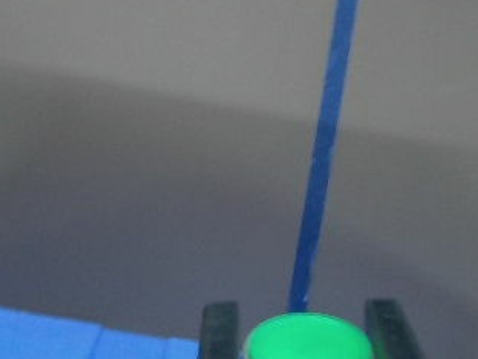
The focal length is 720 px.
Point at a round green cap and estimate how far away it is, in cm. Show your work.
Location: (314, 352)
Edge pixels: (248, 352), (372, 352)
Apparent span = 372 - 248 = 124 px
Physical span ≈ 2.5 cm
Distance from the camera = focal length · physical span / apparent span = 720 · 2.5 / 124 = 14.5 cm
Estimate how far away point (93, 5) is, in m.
0.337
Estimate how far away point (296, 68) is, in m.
0.343
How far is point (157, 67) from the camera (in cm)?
34.1
